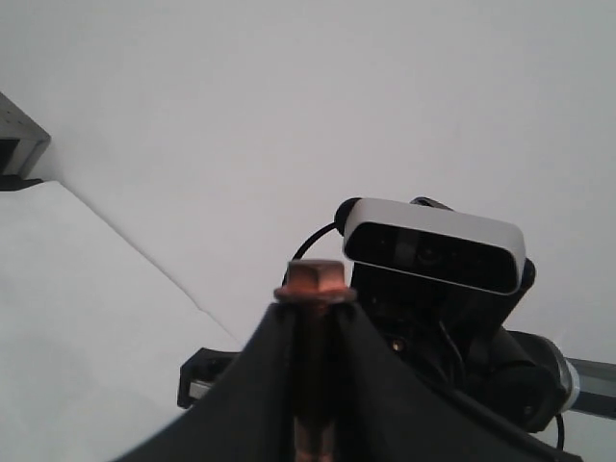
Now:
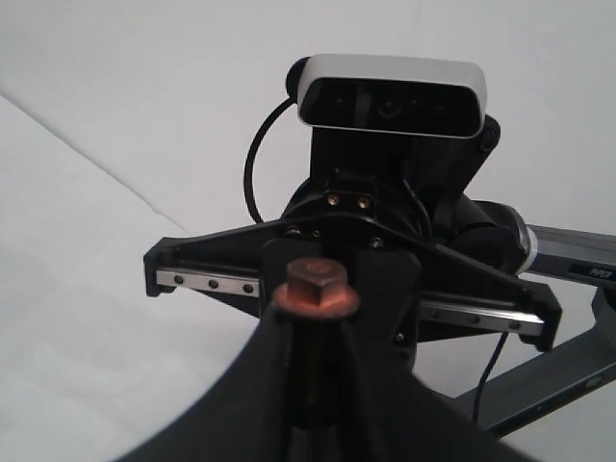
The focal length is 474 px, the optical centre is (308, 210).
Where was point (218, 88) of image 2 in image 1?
[271, 197]
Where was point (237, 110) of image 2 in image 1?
[287, 218]
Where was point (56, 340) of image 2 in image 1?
[93, 439]
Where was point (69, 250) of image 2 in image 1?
[117, 346]
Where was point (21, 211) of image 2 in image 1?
[80, 305]
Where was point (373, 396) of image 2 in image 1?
on the gripper
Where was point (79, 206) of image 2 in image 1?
[132, 302]
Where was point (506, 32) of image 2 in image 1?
[549, 157]
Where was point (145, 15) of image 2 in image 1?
[213, 133]
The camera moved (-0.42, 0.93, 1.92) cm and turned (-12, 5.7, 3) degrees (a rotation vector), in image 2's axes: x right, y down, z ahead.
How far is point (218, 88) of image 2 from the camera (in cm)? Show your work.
Match in image 1: (271, 197)
Lens distortion: small
Without the rotation = (271, 197) rotated by (12, -5.7, -3) degrees = (218, 98)
Shift in y = 98 - 88 = 10 px
Pixels from centre = 98 - 210 = -112 px
Depth = (focal length * move down - pixels from centre * move ahead) / shift = (474 * 0.93 - (-112) * 1.92) / 10 = (440.82 - (-215.04)) / 10 = 655.86 / 10 = 65.6 cm
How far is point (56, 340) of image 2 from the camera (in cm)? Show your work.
Match in image 1: (93, 439)
Lens distortion: small
Without the rotation = (93, 439) rotated by (12, -5.7, -3) degrees = (63, 346)
Shift in x = 63 - 56 = 7 px, too small to triangulate
Estimated depth ~ 44.8 cm
